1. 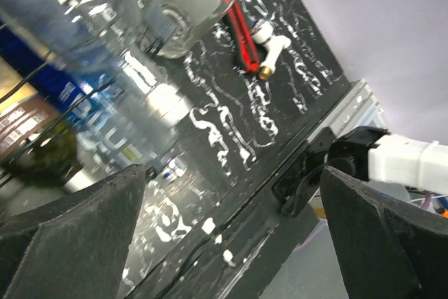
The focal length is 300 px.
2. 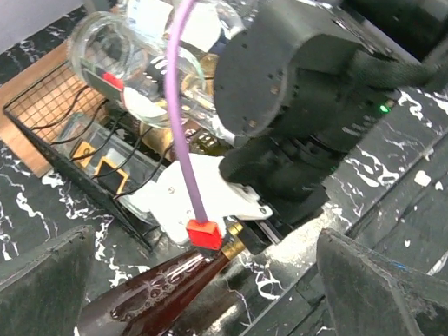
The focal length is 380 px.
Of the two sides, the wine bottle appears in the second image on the left.
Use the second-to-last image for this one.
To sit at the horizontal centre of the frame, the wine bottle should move right.
